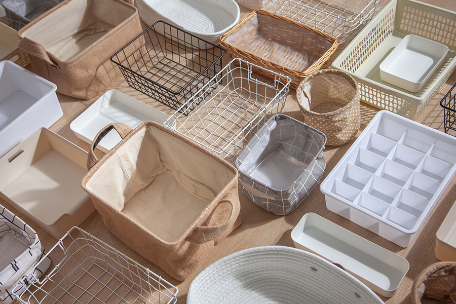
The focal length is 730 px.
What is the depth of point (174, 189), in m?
1.558
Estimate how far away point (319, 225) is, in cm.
146.5
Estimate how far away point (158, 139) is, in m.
1.507
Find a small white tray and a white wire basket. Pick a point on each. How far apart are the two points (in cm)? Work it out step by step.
Small white tray: pixel (351, 253), depth ≈ 143.6 cm
White wire basket: pixel (231, 108), depth ≈ 170.7 cm
Offset in the image plane ≈ 38.1 cm
Depth offset = 170.7 - 143.6 = 27.1 cm
Straight-line distance = √(offset in the image plane² + depth offset²) = √(38.1² + 27.1²) = 46.8 cm
